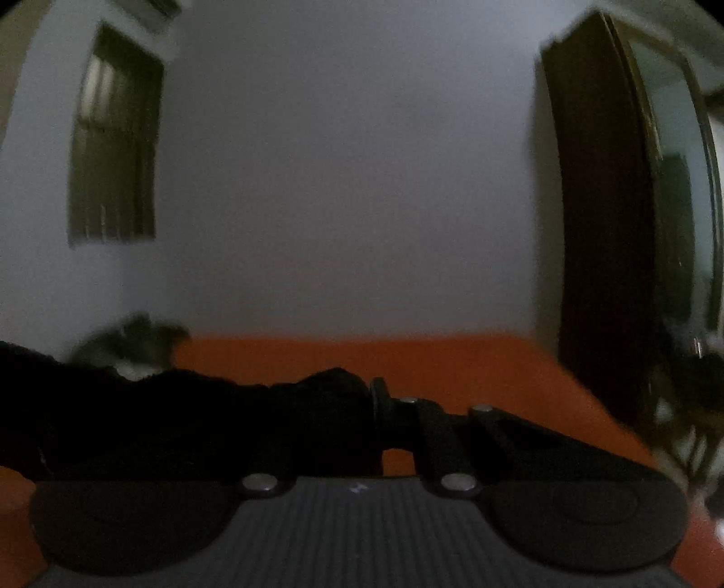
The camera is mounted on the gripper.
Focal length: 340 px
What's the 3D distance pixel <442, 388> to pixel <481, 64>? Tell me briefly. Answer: Just about 1.39 m.
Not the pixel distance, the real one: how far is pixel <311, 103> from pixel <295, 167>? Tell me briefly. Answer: I get 0.30 m.
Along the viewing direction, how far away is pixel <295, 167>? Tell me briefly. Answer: I'd estimate 1.29 m.
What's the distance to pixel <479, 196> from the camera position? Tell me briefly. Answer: It's 1.30 m away.
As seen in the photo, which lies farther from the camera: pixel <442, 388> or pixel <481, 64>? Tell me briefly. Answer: Pixel <481, 64> is farther.
